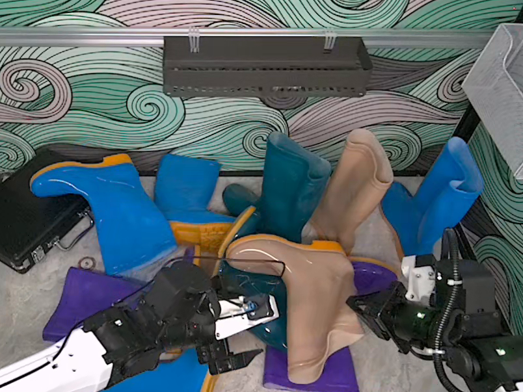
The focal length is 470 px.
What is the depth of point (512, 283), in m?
1.007
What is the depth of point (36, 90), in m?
1.096
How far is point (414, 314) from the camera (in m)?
0.650
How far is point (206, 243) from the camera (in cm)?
105.3
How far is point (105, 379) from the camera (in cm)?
53.6
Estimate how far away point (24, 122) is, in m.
1.165
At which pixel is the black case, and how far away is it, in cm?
(21, 226), 108.1 cm
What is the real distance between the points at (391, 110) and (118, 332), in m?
0.897
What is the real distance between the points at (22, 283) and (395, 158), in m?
0.979
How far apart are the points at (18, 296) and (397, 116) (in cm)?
97.7
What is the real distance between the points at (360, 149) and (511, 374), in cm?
50.8
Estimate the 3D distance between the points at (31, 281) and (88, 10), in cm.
57.7
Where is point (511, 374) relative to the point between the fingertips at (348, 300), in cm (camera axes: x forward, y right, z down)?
-26.5, 8.9, 3.1
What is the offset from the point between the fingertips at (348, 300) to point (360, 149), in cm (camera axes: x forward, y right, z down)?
14.7, 7.1, -26.6
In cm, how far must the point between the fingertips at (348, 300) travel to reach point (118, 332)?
40.3
